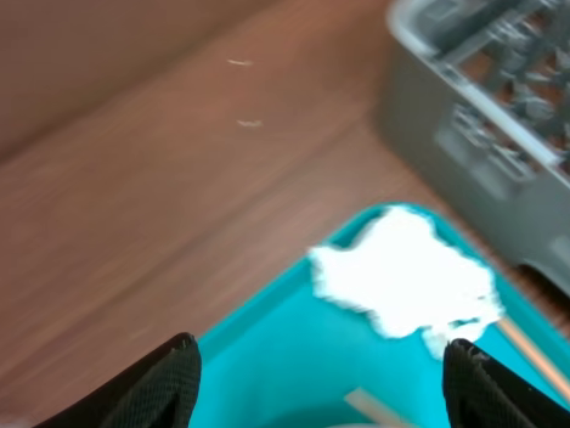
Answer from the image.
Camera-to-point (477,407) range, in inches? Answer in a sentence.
It's roughly 2.9 inches from the lens.
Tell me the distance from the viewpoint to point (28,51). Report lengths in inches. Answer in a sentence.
Point (28,51) sits about 11.7 inches away.
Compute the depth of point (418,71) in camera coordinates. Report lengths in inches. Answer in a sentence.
I'd say 9.0 inches.
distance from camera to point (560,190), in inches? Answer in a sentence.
Its depth is about 7.5 inches.
